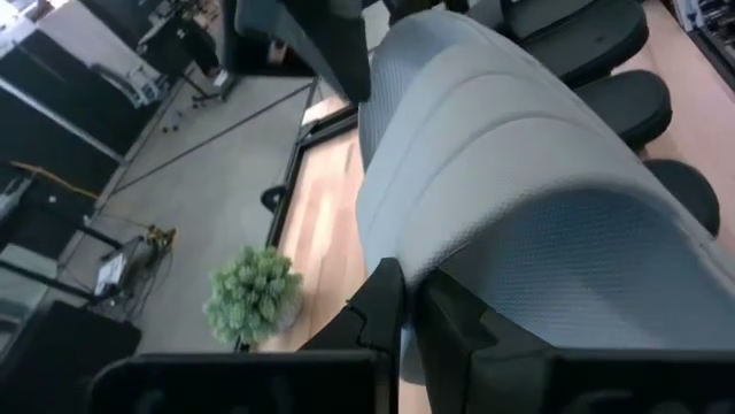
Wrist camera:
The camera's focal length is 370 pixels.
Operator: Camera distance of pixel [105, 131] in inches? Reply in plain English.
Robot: Approximately 159.1 in.
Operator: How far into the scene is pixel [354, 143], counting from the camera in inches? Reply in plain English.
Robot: Roughly 32.1 in.
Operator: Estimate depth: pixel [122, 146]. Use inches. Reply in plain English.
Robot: Maybe 164.5 in.
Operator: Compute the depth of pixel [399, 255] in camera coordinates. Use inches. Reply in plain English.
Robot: The camera is 4.2 in from pixel [399, 255].
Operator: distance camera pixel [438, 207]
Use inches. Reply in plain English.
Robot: About 3.9 in.
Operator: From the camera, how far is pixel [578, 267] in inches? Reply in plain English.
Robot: About 4.9 in.
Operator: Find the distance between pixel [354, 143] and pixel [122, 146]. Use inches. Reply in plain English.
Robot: Best guess: 173.3 in.
